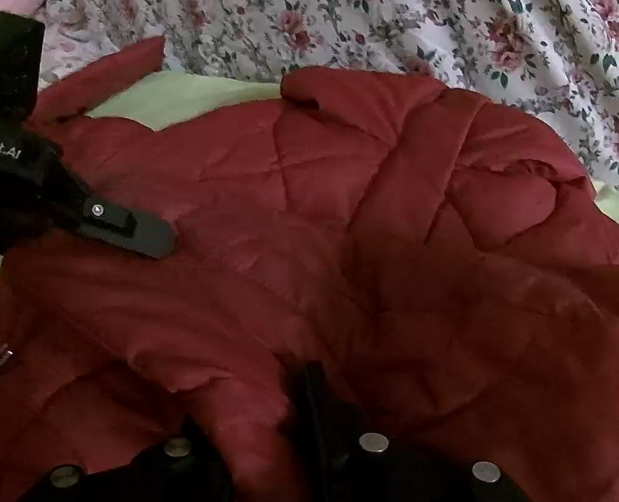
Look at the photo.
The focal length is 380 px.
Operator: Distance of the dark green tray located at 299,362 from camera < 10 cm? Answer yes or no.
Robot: I don't see a dark green tray.
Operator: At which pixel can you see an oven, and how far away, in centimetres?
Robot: This photo doesn't show any oven.
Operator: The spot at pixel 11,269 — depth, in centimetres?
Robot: 14.0 cm.
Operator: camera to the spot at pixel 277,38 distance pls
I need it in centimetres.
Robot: 37.5 cm.
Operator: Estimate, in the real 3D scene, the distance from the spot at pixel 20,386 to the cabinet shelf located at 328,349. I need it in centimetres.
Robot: I can't find the cabinet shelf in this picture.
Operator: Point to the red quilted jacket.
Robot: 319,236
